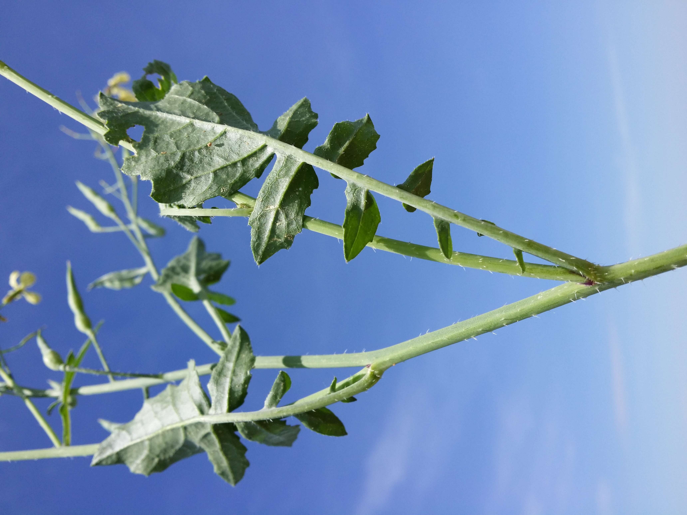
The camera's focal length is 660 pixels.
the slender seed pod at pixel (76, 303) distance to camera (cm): 25.8
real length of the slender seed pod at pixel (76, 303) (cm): 3.0
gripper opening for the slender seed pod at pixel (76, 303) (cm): 0.5
